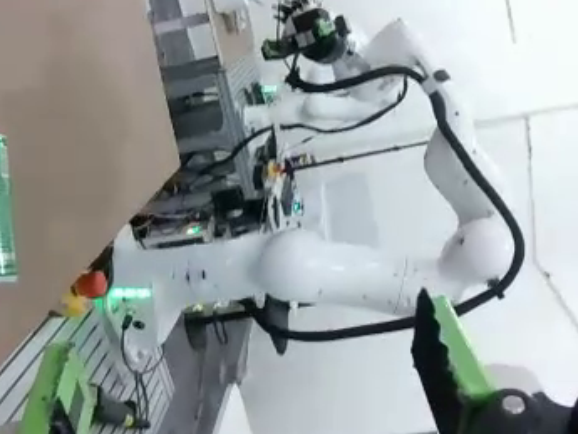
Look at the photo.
Question: Which lies at a shorter distance from the camera: the surface at [263, 409] or the surface at [5, 91]?
Answer: The surface at [5, 91].

Question: Which lies at a shorter distance from the camera: the surface at [558, 161] or the surface at [278, 408]?
Answer: The surface at [278, 408].

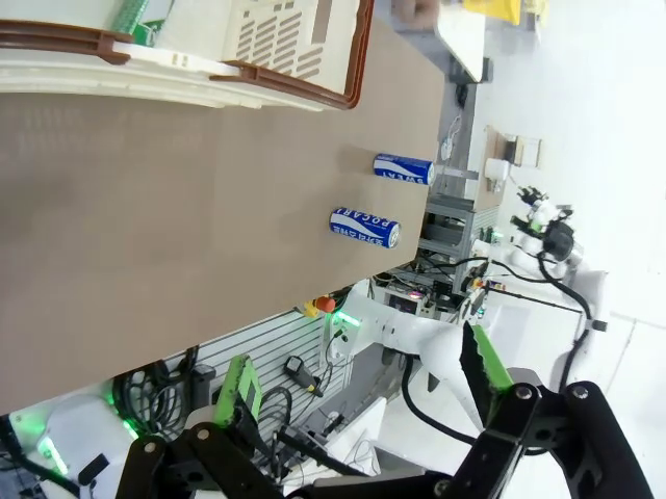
Question: Which lies at a shorter distance from the camera: the surface at [631, 103] or the surface at [214, 185]?
Answer: The surface at [214, 185].

Question: Which lies at a shorter distance from the camera: the surface at [246, 117] or the surface at [556, 162]?
Answer: The surface at [246, 117].

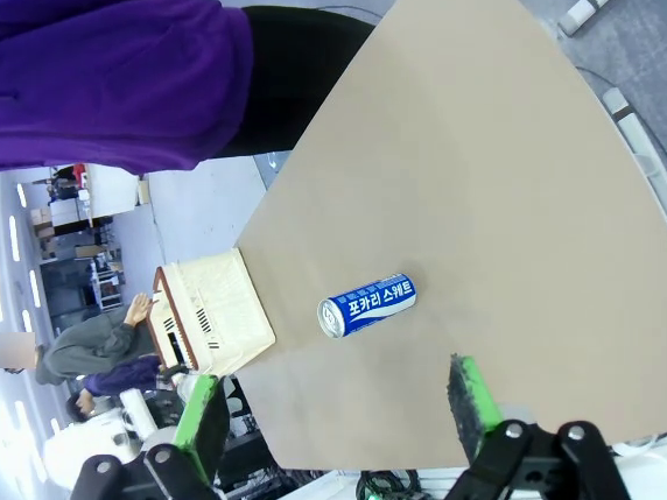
Question: Which lies at a shorter distance from the camera: the surface at [288, 183] or the blue can seen at [367, 305]?
Answer: The blue can seen at [367, 305].

Question: Which lies at a shorter distance from the camera: the surface at [624, 406] or the basket seen at [210, 311]?
Answer: The surface at [624, 406].

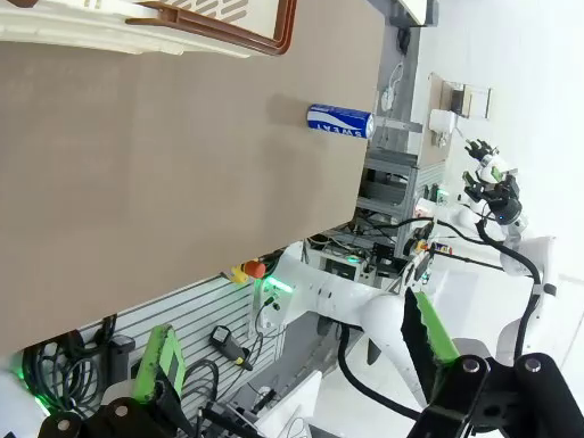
Question: Which lies at a shorter distance from the camera: the surface at [353, 8] or the surface at [346, 259]?
Answer: The surface at [353, 8].

Question: Which lies at a shorter distance from the camera: the blue can seen at [339, 122] or the surface at [380, 183]?
Answer: The blue can seen at [339, 122].

